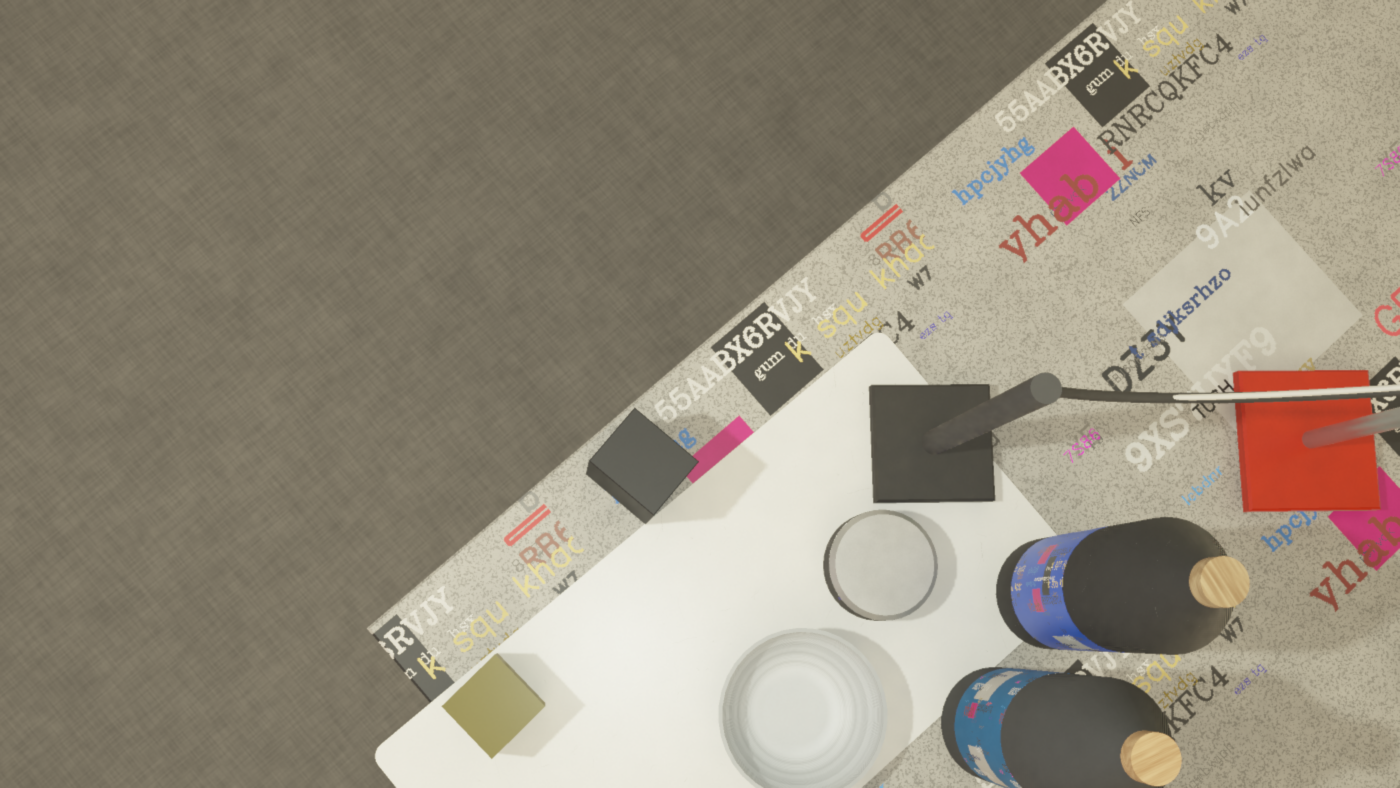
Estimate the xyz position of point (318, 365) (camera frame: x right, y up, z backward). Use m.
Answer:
(-0.467, 0.035, -1.802)

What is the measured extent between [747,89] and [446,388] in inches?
21.59

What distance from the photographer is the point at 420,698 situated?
1.753 meters

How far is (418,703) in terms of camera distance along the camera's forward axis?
1.752m

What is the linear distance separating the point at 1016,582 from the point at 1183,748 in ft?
0.668

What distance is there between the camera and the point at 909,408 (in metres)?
1.168

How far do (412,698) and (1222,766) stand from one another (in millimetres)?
959

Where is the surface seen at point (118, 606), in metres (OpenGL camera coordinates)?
(-0.685, -0.250, -1.735)

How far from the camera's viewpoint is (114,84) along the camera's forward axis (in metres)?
1.831

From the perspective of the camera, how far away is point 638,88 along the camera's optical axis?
189.8cm

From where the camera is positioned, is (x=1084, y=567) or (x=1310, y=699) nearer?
(x=1084, y=567)

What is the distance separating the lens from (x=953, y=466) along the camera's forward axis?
45.84 inches

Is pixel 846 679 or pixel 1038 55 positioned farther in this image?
pixel 1038 55

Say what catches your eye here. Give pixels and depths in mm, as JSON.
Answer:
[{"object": "bowl", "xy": [802, 712], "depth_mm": 1134}]

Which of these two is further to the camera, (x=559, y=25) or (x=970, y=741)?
(x=559, y=25)

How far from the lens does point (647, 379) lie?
1.840 m

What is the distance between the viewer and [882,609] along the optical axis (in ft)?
3.678

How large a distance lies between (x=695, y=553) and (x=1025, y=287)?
1.148 feet
